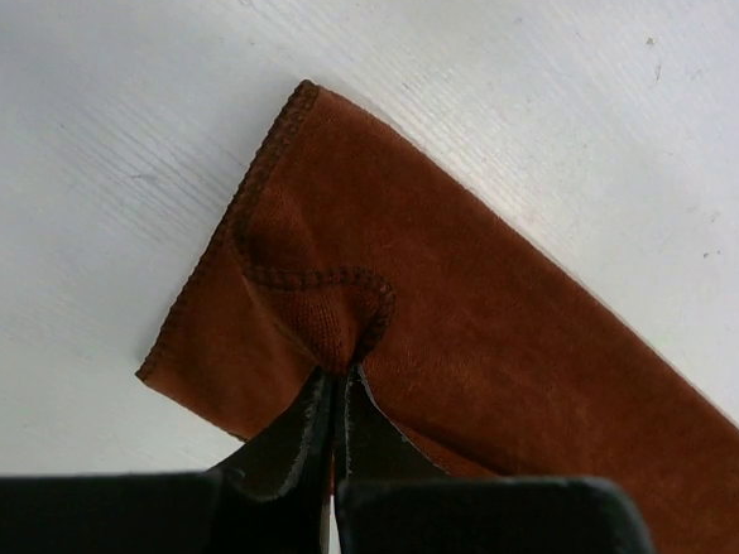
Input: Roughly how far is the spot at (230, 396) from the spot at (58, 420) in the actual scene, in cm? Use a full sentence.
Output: Between the spot at (230, 396) and the spot at (58, 420), the distance is 7.5 centimeters.
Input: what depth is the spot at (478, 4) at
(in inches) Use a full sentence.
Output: Relative to the camera, the spot at (478, 4) sits at a depth of 7.1 inches.
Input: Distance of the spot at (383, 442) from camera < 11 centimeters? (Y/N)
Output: Y
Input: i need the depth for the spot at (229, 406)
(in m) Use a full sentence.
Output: The spot at (229, 406) appears at a camera distance of 0.217 meters.
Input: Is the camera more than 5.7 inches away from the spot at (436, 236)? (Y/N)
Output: Y
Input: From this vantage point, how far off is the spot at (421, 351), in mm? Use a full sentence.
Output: The depth of the spot at (421, 351) is 218 millimeters.
